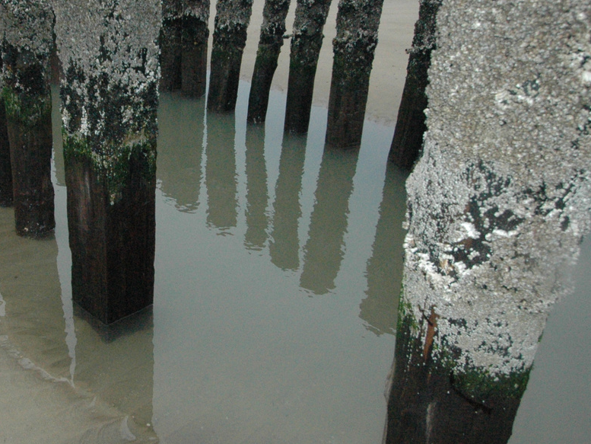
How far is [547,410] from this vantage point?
383 centimetres

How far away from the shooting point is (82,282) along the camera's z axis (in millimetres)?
3589

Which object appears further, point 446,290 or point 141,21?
point 141,21

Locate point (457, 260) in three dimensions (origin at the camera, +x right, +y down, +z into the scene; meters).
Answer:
(0.47, 0.11, 1.89)

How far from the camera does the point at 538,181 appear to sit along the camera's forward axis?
172 cm

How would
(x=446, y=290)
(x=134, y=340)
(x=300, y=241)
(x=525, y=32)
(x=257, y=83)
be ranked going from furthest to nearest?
1. (x=257, y=83)
2. (x=300, y=241)
3. (x=134, y=340)
4. (x=446, y=290)
5. (x=525, y=32)

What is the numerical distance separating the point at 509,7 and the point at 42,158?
12.6 ft

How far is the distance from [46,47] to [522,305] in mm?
3893

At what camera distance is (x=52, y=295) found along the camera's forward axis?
3.91 meters

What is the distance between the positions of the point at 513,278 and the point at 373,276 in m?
3.28

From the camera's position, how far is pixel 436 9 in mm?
6901

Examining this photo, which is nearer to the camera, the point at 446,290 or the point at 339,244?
the point at 446,290

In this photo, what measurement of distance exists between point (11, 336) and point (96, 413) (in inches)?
35.8

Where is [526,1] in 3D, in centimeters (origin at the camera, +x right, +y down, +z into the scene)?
(56, -56, 157)

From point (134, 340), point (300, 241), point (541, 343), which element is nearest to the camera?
point (134, 340)

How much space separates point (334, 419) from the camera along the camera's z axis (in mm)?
3365

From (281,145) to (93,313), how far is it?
5.14 meters

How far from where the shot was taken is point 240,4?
9117mm

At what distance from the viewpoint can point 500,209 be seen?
1785 millimetres

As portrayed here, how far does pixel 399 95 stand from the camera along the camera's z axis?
448 inches

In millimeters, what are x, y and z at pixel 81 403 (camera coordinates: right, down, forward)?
(-1201, 1015, 3026)

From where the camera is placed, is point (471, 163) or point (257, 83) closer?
point (471, 163)

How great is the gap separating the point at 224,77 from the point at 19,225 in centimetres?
560
